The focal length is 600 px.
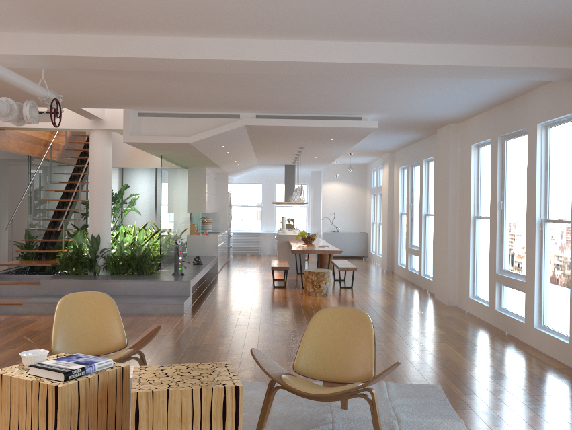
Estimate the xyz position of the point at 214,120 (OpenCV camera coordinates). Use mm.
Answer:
(-968, -1289, 8123)

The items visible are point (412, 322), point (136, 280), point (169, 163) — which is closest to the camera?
point (412, 322)

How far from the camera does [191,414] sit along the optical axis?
9.83ft

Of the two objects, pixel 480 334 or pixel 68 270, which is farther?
pixel 68 270

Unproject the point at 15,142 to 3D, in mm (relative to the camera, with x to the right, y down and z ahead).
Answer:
(-4363, -1171, 9712)

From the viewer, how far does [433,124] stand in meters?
8.95

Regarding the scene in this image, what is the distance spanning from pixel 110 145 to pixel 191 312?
3003mm

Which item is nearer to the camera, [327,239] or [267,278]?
[267,278]

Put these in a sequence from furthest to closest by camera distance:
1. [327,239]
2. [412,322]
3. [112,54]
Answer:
[327,239] > [412,322] > [112,54]

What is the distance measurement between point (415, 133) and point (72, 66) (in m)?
6.29

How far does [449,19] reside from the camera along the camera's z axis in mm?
4250

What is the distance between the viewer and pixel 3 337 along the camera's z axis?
6463mm

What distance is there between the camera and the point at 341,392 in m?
3.40

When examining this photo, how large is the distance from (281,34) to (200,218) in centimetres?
966

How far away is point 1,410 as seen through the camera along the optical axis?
3.23 meters

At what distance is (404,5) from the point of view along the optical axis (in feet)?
13.0

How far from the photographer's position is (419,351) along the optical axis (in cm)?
596

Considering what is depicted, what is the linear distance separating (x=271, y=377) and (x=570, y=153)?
3867mm

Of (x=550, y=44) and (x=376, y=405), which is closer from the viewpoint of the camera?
(x=376, y=405)

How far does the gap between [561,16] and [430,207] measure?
6.78m

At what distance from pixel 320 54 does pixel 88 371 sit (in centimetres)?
303

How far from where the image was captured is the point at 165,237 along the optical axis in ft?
33.7

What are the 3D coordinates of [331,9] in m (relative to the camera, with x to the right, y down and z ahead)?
(0.31, -1.42, 4.09)
